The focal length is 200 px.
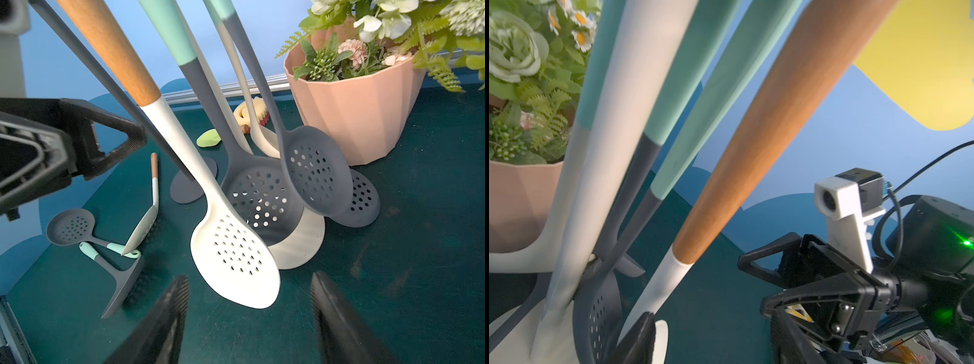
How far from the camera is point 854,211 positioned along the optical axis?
19.3 cm

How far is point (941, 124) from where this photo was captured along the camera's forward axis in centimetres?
46.9

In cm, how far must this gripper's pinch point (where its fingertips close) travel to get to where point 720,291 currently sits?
41.2

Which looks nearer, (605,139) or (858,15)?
(858,15)

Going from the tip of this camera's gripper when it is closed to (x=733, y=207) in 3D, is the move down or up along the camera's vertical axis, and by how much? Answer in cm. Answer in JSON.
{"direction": "up", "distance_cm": 4.7}

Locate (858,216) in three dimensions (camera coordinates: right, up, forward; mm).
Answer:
(114, -30, 194)

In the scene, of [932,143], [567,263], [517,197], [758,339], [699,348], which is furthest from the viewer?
[932,143]

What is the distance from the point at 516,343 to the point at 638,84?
13.30 inches

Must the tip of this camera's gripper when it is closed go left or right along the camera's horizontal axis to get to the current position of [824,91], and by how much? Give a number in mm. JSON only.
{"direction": "right", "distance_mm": 34}

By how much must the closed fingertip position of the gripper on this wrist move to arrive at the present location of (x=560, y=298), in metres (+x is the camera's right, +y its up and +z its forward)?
(-0.118, -0.023, 0.043)

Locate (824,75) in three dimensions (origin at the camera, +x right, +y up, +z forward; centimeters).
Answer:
(2.4, 2.6, 5.9)

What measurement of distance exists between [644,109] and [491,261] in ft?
0.64

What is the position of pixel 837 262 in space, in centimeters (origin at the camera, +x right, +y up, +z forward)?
(10.4, -7.6, 20.8)

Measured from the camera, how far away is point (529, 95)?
0.617ft

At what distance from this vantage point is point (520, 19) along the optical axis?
0.567ft

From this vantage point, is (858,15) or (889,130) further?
(889,130)

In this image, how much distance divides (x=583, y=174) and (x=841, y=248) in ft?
0.78

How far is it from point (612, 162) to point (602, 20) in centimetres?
5.3

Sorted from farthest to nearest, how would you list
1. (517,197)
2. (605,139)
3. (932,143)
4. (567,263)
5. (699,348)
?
(932,143) > (699,348) > (517,197) > (567,263) > (605,139)

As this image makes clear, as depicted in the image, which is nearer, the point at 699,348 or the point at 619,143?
the point at 619,143

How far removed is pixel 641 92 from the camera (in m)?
0.07

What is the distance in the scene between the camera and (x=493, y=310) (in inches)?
8.44

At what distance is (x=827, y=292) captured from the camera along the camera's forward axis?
0.585ft

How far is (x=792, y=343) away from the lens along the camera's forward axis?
2.73 inches

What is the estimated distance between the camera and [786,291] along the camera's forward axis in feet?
0.59

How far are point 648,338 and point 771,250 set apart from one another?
180 mm
